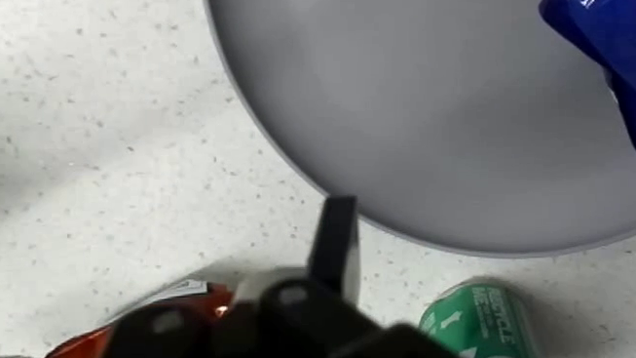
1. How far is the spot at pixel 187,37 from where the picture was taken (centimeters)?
Estimated at 31.0 centimeters.
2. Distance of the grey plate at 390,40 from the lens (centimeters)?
Approximately 29.9 centimeters.
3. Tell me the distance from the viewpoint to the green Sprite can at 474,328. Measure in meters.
About 0.313 meters.
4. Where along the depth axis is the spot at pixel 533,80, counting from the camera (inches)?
The camera is 11.8 inches from the spot at pixel 533,80.
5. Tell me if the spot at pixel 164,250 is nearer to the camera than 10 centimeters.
no
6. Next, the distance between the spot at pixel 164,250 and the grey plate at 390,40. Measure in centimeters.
Looks like 14.9 centimeters.
